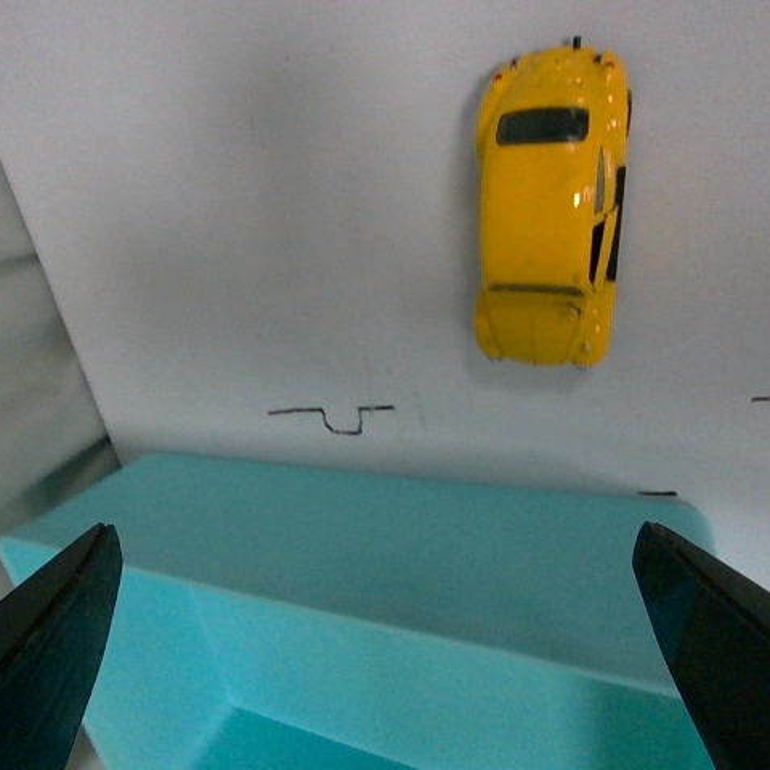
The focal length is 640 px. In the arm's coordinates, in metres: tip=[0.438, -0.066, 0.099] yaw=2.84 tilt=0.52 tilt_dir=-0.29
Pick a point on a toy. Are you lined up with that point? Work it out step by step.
Toy: at (554, 119)
Where the gripper would land: (546, 282)
Error right in the picture ≈ -0.009 m
Error up in the picture ≈ 0.047 m
Picture right, in the arm's axes = (cos(yaw), sin(yaw)) = (cos(2.84), sin(2.84)) = (-0.955, 0.297)
Picture up, in the arm's axes = (-sin(yaw), cos(yaw)) = (-0.297, -0.955)
Move = error right × picture right + error up × picture up = -0.009 × (-0.955, 0.297) + 0.047 × (-0.297, -0.955) = (-0.005, -0.048) m
New position = tip + move = (0.438, -0.066) + (-0.005, -0.048) = (0.433, -0.114) m
Length of the move = √((-0.005)² + (-0.048)²) = 0.048 m
Lined up (within 0.02 m)? 0.048 ≥ 0.02, so no
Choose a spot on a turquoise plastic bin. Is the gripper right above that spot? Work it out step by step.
Turquoise plastic bin: at (239, 677)
Where the gripper would land: (546, 282)
Error right in the picture ≈ -0.153 m
Error up in the picture ≈ -0.344 m
Picture right, in the arm's axes = (cos(yaw), sin(yaw)) = (cos(2.84), sin(2.84)) = (-0.955, 0.297)
Picture up, in the arm's axes = (-sin(yaw), cos(yaw)) = (-0.297, -0.955)
Move = error right × picture right + error up × picture up = -0.153 × (-0.955, 0.297) + (-0.344) × (-0.297, -0.955) = (0.248, 0.283) m
New position = tip + move = (0.438, -0.066) + (0.248, 0.283) = (0.686, 0.217) m
Length of the move = √(0.248² + 0.283²) = 0.376 m
Lined up (within 0.02 m)? 0.376 ≥ 0.02, so no
